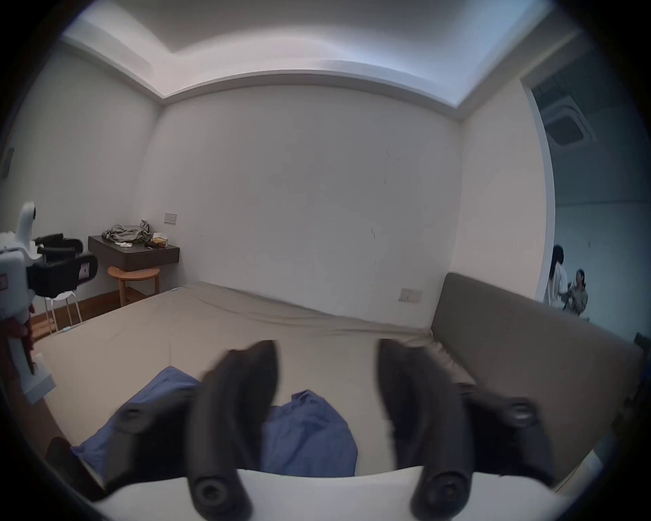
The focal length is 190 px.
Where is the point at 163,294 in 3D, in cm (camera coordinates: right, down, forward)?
(-111.3, 23.1, 102.3)

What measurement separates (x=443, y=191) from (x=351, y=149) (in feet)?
2.612

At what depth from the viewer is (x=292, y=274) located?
1427 mm

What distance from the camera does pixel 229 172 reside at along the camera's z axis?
1.358 m

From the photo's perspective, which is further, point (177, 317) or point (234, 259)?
point (234, 259)

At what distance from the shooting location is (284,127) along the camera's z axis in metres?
1.295

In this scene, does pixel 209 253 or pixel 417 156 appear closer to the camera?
pixel 417 156

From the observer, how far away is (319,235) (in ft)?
4.544

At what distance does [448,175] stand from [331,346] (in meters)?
1.533

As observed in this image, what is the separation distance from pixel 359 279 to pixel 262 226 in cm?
82.8

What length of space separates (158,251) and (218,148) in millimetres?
1001

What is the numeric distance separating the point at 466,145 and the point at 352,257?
4.601ft

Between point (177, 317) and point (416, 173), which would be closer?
point (177, 317)

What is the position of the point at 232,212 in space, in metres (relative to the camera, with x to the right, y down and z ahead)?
(-0.731, -0.377, 1.395)

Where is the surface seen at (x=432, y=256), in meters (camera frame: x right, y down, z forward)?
(0.827, -0.030, 1.363)

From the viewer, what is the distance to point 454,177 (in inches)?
50.41

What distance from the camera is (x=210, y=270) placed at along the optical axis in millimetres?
1458

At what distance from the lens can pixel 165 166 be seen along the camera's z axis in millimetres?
1368

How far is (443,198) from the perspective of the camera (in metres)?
1.307

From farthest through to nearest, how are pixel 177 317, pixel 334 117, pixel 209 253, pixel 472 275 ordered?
1. pixel 209 253
2. pixel 334 117
3. pixel 472 275
4. pixel 177 317

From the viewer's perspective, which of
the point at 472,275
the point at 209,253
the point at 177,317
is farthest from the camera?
the point at 209,253

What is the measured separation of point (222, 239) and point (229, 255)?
0.480 feet

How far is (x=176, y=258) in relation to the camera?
55.93 inches
